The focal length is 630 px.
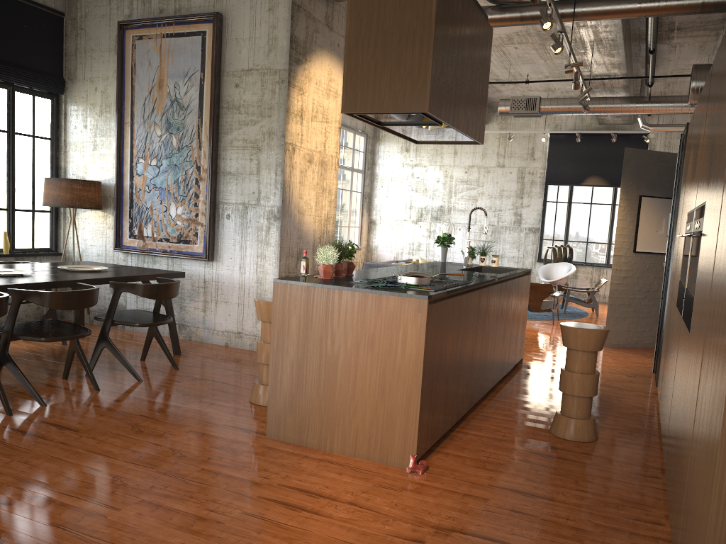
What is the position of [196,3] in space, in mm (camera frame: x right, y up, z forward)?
(-2139, 3707, 8050)

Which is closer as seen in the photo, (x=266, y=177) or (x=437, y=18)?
(x=437, y=18)

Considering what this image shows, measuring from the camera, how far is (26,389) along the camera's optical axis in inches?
212

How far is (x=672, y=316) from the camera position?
5.80 metres

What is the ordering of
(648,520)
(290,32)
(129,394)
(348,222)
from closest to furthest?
(648,520) < (129,394) < (290,32) < (348,222)

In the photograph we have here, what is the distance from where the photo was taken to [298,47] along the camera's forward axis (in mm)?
7729

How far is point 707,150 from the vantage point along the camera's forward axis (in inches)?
157

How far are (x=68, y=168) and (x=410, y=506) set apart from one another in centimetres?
767

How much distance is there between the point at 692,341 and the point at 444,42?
2.57 metres

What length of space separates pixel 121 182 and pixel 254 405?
4554mm

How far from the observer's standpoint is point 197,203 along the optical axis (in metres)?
8.20

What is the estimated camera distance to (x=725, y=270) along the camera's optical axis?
2523 mm

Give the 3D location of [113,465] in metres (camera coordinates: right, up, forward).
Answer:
(-1.68, -1.17, 4.25)

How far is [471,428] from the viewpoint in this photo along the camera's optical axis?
5512 millimetres

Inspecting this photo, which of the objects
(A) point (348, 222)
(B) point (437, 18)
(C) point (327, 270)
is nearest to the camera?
(B) point (437, 18)

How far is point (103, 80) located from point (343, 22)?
11.3 ft

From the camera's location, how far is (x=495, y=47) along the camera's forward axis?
1219cm

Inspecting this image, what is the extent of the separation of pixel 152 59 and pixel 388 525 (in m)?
7.09

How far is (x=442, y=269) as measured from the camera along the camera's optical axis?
7.08 m

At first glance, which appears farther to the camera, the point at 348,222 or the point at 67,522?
the point at 348,222

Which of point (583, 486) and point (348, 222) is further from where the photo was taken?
point (348, 222)

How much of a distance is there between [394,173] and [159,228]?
11.4 meters

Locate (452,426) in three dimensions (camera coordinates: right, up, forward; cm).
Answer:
(79, -118, 552)
